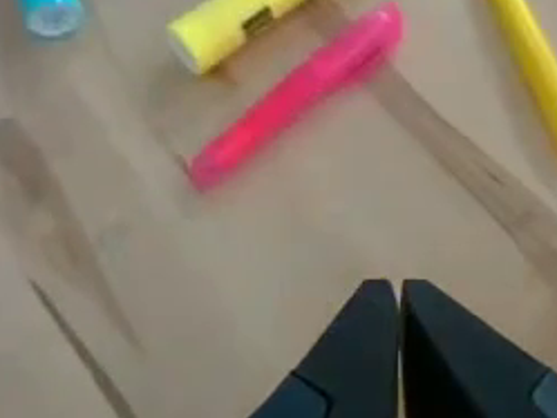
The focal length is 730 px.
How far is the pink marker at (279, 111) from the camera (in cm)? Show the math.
Real size ≈ 8.7 cm
Opposite edges: (190, 180), (401, 18)
Size in pixels = √((401 - 190)² + (180 - 18)²) = 266 px
Distance = focal length · real size / size in pixels = 730 · 8.7 / 266 = 23.9 cm
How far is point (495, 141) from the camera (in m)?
0.23
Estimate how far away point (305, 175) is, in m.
0.23
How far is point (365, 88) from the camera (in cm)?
23.9
